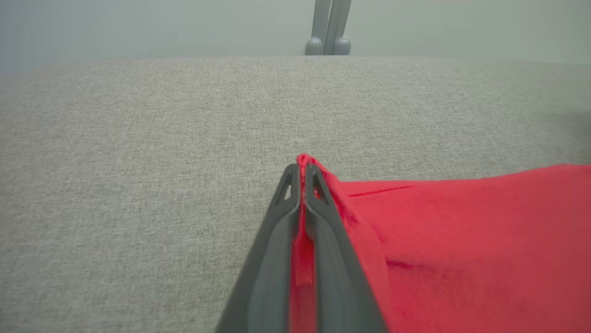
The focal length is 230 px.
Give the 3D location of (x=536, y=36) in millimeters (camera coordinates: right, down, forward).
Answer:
(644, -328, 561)

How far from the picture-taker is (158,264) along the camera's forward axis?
111 mm

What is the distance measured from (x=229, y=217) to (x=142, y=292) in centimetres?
5.2

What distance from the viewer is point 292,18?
0.468 m

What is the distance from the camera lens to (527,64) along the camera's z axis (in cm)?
26.8

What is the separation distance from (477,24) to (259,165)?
2.225ft

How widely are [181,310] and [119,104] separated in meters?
0.162

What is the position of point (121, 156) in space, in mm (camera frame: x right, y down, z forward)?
(-115, -2, 147)

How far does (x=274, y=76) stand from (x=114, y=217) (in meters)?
0.162

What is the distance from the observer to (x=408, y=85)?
214 millimetres

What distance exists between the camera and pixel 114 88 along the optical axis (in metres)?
0.189

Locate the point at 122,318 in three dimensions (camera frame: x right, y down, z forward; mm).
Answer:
(-78, 73, 98)

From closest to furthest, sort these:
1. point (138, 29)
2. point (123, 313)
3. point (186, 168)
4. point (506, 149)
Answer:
point (123, 313) < point (186, 168) < point (506, 149) < point (138, 29)

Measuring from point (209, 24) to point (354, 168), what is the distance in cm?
46.6

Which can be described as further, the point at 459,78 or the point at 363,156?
the point at 459,78

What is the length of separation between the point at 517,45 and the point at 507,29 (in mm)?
83

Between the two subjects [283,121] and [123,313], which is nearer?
[123,313]

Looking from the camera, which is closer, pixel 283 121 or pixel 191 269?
pixel 191 269

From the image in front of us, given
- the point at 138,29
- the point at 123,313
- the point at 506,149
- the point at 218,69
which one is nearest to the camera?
the point at 123,313

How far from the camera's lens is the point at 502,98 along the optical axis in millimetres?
213

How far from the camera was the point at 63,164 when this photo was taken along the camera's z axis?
0.141 m

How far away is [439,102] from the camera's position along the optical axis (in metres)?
0.200

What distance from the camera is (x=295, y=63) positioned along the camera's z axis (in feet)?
0.738
